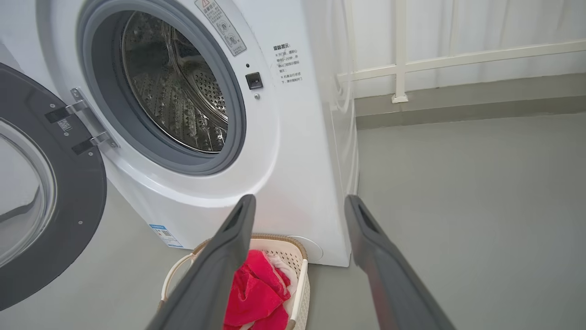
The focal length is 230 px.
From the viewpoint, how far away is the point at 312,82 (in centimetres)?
29.0

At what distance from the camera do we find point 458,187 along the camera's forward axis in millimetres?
638

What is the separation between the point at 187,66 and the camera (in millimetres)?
658

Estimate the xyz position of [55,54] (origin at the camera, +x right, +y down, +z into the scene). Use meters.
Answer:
(-0.441, -0.201, 0.399)

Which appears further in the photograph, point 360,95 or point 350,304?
point 360,95

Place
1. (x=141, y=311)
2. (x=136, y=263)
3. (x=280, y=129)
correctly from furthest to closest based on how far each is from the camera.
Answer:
(x=136, y=263) → (x=141, y=311) → (x=280, y=129)

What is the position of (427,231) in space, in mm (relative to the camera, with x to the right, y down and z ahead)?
(336, 171, 551)

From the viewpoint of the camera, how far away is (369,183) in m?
0.751

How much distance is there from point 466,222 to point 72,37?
900 millimetres

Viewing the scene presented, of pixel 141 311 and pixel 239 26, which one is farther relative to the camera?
pixel 141 311

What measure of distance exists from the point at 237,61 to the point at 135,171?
400 millimetres

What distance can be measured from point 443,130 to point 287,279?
0.816m

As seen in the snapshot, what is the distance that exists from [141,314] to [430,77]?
1375 mm

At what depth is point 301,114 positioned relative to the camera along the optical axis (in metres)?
0.319

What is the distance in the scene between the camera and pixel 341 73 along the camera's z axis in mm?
455

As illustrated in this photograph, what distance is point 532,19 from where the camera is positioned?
78.1 centimetres

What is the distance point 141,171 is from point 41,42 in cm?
29.5

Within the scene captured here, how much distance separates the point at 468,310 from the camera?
15.31 inches

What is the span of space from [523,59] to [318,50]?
1.144 metres

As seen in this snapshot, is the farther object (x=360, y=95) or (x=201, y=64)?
(x=360, y=95)

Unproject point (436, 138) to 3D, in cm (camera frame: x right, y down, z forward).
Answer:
(55.0, -9.2, 85.4)

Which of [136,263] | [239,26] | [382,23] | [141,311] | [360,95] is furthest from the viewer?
[360,95]

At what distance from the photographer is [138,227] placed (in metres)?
0.869
